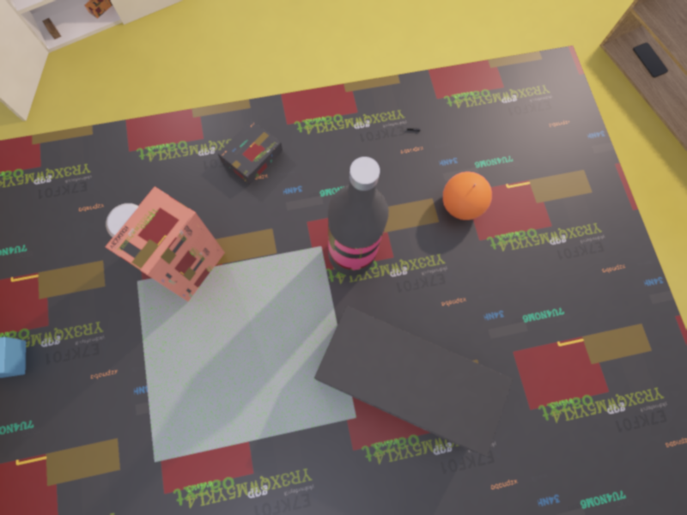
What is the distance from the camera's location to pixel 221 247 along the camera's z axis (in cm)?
75.2

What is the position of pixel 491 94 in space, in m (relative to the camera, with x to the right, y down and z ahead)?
(0.267, -0.293, 0.874)

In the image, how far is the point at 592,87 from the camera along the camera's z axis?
1.81m

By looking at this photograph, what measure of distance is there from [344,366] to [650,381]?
48.0cm

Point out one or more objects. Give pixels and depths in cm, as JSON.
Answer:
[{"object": "bottle", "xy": [356, 220], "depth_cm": 56.9}, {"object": "box", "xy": [167, 244], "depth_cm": 59.5}]

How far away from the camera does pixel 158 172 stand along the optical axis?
0.81m

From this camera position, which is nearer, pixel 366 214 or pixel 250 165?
pixel 366 214

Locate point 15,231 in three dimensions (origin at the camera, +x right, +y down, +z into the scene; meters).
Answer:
(-0.528, -0.042, 0.780)

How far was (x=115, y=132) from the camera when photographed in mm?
832

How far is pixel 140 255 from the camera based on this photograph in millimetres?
590

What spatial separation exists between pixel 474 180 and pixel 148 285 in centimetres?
53.5

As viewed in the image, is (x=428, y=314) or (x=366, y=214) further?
(x=428, y=314)

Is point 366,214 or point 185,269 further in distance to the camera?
point 185,269

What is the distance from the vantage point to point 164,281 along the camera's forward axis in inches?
25.15

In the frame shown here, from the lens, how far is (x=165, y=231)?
60.0cm

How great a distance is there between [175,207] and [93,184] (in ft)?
0.95

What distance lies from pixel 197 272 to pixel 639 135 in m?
1.72

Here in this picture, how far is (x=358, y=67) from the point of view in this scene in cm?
180.7
